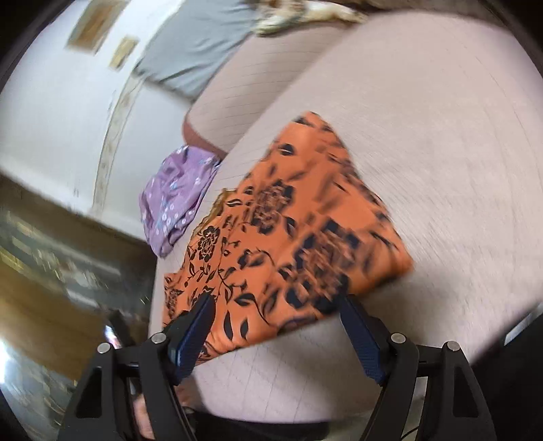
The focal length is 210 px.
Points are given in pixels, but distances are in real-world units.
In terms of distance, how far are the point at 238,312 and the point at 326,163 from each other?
17.5cm

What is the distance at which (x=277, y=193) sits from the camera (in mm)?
244

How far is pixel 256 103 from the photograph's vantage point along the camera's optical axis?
55.5 cm

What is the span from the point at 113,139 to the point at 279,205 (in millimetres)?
1133

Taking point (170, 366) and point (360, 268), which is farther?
point (360, 268)

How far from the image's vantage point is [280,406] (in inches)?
5.89

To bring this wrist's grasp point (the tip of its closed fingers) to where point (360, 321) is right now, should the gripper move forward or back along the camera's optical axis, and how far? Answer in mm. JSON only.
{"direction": "back", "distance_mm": 47}

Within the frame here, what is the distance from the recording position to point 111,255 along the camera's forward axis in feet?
3.343

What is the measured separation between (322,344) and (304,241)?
0.287 feet

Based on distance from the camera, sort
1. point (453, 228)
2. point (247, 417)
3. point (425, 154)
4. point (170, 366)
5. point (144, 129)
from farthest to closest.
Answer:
point (144, 129) > point (247, 417) > point (425, 154) > point (453, 228) > point (170, 366)

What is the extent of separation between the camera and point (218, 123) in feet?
1.966

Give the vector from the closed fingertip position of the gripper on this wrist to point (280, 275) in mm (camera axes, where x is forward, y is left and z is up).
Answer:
(49, -4, 4)

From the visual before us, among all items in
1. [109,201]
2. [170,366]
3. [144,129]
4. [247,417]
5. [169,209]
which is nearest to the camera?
[170,366]

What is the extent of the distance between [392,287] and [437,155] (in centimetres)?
11.7

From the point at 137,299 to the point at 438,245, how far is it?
1.357 metres

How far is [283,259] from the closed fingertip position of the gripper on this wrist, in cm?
5.9

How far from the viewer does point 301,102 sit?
368 mm

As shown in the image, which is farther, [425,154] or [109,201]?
[109,201]

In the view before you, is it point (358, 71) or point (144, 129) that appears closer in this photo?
point (358, 71)

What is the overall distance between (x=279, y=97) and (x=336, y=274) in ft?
1.875

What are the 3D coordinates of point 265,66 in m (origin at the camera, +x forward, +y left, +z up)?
(0.472, 0.029, 0.522)

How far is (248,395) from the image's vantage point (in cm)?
18.4

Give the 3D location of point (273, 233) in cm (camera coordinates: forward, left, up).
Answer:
(22.0, 0.2, 0.6)

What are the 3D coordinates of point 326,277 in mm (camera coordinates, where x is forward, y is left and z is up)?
(142, -36, -28)

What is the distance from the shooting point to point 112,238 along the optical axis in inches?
42.37

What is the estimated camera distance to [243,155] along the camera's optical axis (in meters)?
0.493

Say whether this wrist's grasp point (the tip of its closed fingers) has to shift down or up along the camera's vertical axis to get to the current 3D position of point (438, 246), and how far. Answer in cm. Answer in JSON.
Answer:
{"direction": "up", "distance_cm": 3.1}
